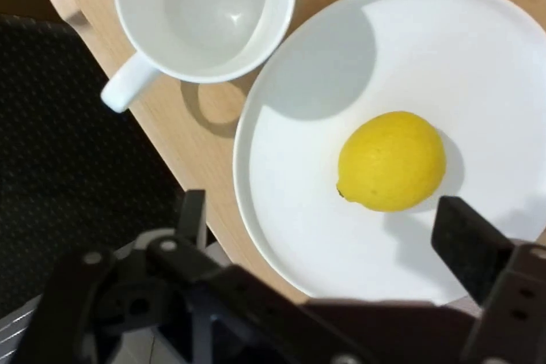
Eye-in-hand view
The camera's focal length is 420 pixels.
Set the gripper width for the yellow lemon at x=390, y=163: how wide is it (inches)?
About 2.8 inches.

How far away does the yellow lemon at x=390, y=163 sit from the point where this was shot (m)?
About 0.279 metres.

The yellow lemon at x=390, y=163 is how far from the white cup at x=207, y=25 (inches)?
About 6.3 inches.

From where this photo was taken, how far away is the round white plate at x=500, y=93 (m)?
About 0.322 metres.

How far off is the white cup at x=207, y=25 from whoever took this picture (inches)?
About 11.9 inches.

